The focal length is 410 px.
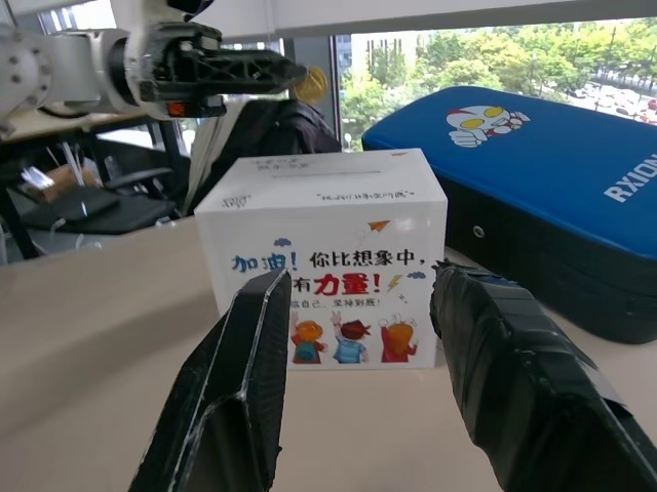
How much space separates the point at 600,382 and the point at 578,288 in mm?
292

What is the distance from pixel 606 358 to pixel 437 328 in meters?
0.28

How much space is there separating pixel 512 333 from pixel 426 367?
25.8 centimetres

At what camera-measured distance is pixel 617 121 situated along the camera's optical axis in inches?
14.24

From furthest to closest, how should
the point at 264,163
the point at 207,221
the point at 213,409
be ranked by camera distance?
the point at 264,163, the point at 207,221, the point at 213,409

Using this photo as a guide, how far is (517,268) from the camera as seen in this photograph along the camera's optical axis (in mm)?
357

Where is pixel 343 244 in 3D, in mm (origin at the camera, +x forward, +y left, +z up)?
(273, -16, 3)

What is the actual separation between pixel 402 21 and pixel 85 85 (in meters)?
0.62

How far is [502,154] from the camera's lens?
0.37 metres

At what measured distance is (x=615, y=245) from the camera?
0.891ft

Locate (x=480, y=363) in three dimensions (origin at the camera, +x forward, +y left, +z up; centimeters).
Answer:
(7.3, -2.9, -2.1)

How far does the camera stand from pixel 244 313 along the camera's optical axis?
0.07 m

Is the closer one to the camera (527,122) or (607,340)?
(607,340)

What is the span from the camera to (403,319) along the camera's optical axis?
29.2 cm

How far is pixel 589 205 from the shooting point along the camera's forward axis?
297 mm

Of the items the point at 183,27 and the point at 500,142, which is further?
the point at 500,142

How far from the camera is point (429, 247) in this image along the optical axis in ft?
0.87
